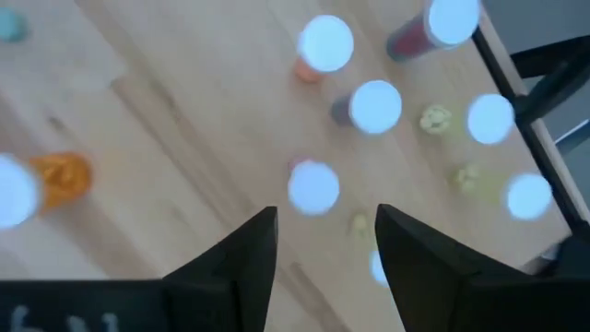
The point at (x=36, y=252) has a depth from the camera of 254 mm.
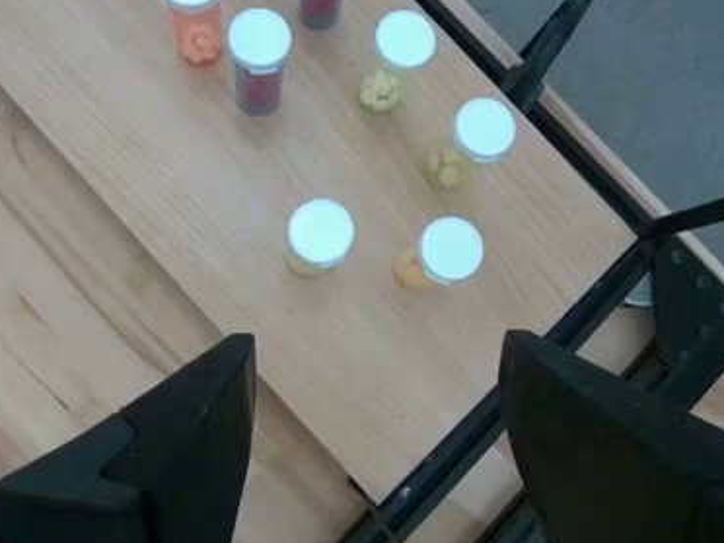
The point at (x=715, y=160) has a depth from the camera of 1382 mm.
